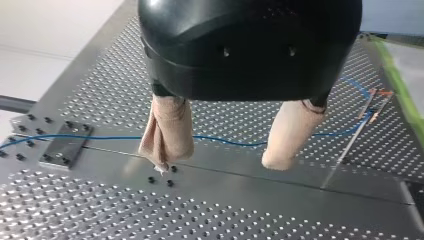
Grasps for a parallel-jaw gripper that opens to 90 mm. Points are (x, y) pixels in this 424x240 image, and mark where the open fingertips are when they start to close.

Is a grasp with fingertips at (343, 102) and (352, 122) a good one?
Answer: No

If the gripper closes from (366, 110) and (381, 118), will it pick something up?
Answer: No

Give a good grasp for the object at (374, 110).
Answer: [[356, 105], [390, 115]]

